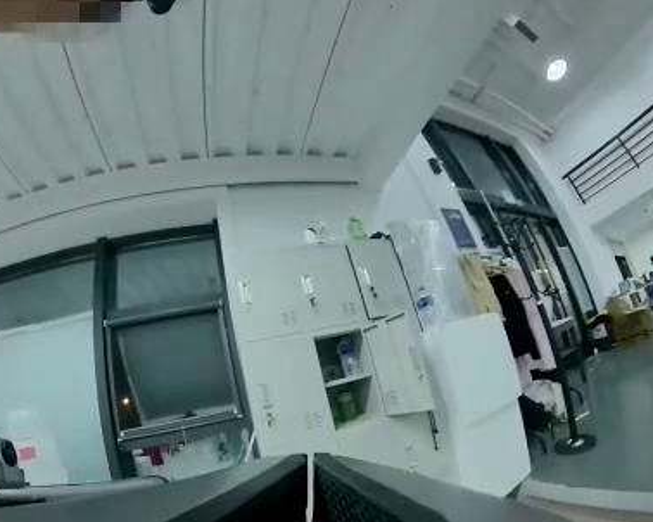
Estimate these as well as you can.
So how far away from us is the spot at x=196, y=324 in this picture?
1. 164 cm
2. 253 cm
1.
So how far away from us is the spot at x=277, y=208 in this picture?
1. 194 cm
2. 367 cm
1.
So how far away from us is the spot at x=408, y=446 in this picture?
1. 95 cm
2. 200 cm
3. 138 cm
1.
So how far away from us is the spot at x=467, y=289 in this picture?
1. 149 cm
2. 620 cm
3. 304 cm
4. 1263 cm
1.
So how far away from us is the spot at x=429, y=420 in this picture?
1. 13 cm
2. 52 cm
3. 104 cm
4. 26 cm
3.
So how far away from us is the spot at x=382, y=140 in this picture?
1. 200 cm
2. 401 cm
1.
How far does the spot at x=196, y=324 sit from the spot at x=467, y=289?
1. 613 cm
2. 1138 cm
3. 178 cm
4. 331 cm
3.
